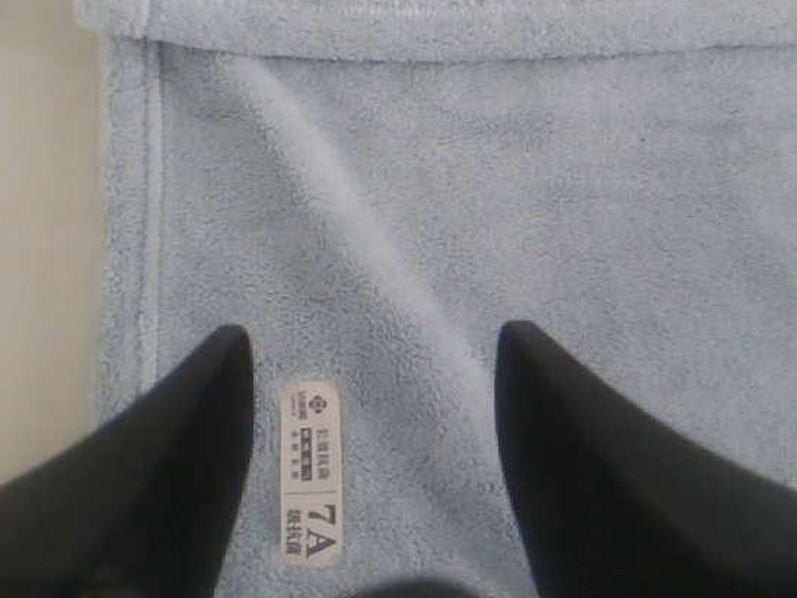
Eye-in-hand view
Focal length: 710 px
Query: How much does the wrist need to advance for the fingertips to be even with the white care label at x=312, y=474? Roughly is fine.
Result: 10cm
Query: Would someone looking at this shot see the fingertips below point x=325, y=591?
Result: No
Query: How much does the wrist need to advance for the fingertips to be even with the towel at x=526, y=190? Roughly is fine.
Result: 15cm
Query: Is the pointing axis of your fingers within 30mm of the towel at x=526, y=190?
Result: No
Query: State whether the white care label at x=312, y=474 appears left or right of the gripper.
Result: Left
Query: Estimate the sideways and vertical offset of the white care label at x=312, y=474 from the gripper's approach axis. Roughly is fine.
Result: 2cm to the left, then 9cm down
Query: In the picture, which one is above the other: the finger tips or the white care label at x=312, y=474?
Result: The finger tips
